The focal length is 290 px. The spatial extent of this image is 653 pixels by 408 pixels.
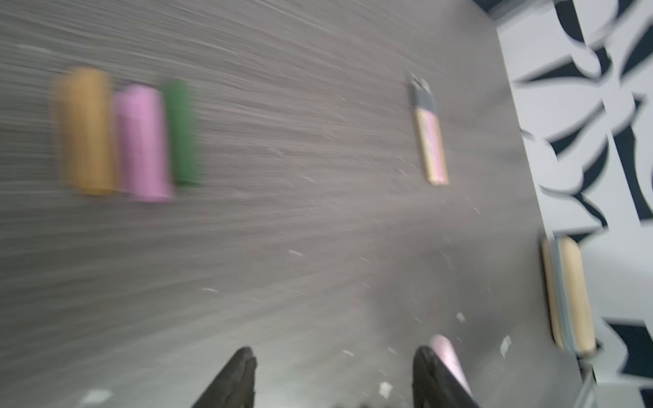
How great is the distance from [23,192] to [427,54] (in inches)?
16.95

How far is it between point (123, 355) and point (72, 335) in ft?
0.07

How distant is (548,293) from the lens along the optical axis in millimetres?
501

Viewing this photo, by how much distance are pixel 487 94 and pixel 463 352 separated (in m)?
0.42

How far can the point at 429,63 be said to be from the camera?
1.304 ft

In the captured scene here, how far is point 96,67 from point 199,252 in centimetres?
10.8

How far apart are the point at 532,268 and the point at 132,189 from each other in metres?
0.58

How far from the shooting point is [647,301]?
1.678 feet

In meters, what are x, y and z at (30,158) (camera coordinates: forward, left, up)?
(0.135, 0.135, 0.019)

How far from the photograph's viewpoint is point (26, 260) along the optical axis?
12.8 centimetres

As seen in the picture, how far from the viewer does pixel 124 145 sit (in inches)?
6.20

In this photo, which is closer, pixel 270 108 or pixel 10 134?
pixel 10 134

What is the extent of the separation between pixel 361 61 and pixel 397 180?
12.3cm

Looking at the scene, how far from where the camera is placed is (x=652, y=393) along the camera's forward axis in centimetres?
14.3

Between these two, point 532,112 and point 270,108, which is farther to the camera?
point 532,112

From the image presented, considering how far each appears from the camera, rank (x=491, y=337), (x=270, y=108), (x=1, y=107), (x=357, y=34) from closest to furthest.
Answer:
(x=1, y=107), (x=270, y=108), (x=357, y=34), (x=491, y=337)

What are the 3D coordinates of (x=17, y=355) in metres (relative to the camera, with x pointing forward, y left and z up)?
(0.122, 0.126, -0.058)

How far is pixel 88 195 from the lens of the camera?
144 millimetres

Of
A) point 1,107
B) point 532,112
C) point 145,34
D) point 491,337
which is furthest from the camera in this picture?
point 532,112

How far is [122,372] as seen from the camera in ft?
0.46

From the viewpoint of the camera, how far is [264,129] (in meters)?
0.21

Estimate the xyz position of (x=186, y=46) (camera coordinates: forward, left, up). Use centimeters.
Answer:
(18.9, 9.1, 9.6)

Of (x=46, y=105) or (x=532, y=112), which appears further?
(x=532, y=112)
